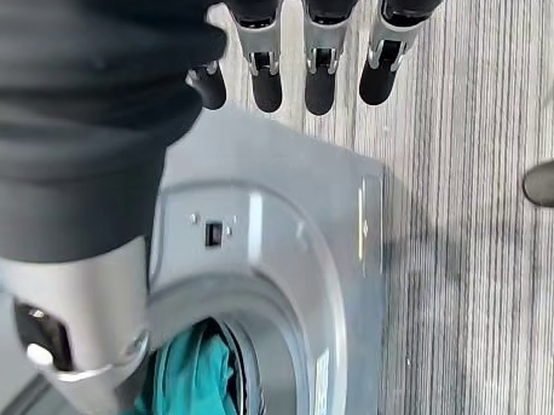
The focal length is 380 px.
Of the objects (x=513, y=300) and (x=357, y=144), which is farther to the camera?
(x=357, y=144)

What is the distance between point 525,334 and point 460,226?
0.16 meters

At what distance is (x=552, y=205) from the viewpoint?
0.49 metres

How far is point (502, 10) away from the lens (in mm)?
509

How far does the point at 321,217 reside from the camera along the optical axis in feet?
1.24

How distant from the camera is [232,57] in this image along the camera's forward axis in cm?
70.3

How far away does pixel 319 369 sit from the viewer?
1.313 ft

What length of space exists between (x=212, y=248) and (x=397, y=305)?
418 mm

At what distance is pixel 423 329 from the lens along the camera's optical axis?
570mm

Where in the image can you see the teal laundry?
[189, 393]

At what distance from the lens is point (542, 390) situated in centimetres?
50.8

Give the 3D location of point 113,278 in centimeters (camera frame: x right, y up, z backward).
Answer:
(-2.9, -1.3, -7.0)

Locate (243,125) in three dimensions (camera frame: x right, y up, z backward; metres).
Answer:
(-0.024, 0.059, -0.273)

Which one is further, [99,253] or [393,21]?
[393,21]

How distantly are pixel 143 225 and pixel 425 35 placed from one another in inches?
23.64

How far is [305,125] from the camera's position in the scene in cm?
64.5

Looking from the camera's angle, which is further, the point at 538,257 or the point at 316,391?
the point at 538,257
